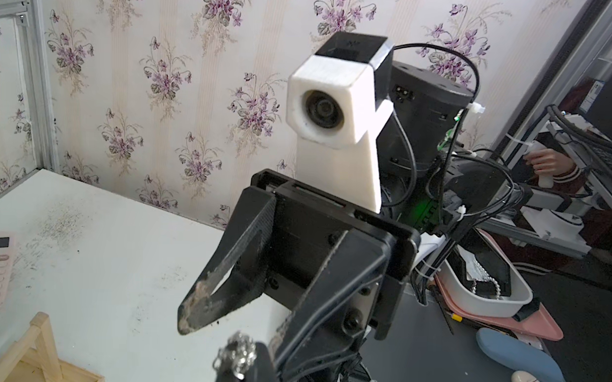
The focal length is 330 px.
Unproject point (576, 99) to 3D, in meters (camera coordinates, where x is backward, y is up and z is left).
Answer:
(-0.793, 0.184, -0.548)

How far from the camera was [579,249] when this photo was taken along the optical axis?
1.257 meters

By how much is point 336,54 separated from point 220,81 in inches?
23.99

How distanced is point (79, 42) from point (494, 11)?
831 millimetres

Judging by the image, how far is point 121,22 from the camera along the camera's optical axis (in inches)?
25.05

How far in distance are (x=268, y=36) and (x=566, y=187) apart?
0.683 m

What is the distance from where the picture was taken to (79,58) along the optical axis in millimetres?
675

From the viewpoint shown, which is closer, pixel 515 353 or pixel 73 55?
pixel 73 55

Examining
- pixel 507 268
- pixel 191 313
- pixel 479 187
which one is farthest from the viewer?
pixel 507 268

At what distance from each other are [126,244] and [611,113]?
3.142 ft

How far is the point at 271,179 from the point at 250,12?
0.534m

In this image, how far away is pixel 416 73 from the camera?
236 millimetres

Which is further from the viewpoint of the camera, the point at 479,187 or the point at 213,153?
the point at 213,153

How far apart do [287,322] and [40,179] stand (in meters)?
0.891

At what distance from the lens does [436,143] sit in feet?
0.798

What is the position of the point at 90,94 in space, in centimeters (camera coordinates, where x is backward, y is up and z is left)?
(-71.9, 22.2, 52.8)

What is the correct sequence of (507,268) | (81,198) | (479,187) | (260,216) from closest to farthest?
(260,216)
(479,187)
(81,198)
(507,268)

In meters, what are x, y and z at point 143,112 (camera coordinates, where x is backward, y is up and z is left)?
(-0.740, 0.178, 0.396)

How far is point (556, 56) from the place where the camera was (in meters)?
0.645

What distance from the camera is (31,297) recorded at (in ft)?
1.736

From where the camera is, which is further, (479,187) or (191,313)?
(479,187)

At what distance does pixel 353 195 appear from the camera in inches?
8.16

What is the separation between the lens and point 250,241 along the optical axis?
181mm
